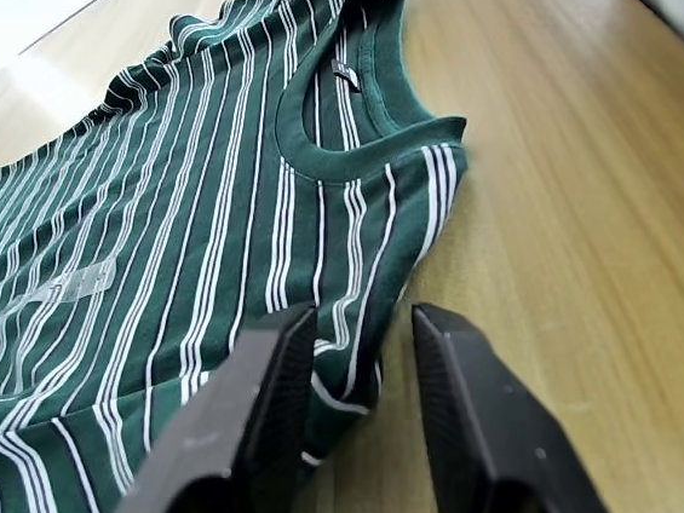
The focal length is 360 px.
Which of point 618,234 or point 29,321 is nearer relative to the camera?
point 618,234

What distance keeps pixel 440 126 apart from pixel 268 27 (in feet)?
0.601

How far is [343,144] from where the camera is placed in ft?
0.507

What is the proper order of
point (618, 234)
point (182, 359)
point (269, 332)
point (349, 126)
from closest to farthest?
point (269, 332)
point (618, 234)
point (182, 359)
point (349, 126)

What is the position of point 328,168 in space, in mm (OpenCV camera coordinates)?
(-5, -35, 150)

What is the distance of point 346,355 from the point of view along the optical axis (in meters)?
0.096

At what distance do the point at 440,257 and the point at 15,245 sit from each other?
27.9 centimetres

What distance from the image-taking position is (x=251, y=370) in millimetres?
66

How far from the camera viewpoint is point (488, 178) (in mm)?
129

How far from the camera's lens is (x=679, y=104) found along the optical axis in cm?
11.3

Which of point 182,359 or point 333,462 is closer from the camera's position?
point 333,462

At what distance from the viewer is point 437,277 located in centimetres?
11.3

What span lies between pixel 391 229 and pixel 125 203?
17.4 centimetres

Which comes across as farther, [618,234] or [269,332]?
[618,234]

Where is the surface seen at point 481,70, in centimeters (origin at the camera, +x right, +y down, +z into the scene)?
(6.2, -8.2, 16.4)

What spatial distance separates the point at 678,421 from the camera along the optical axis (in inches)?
2.86

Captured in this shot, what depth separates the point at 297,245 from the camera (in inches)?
5.38

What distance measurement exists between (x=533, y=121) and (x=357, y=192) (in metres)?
0.071

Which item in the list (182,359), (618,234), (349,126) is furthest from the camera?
(349,126)

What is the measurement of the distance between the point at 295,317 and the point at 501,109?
0.120 m

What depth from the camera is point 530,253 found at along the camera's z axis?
0.354 feet

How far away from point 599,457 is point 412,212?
7.7 cm

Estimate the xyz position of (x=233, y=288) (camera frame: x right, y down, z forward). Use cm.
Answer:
(-4.1, 1.2, 14.0)
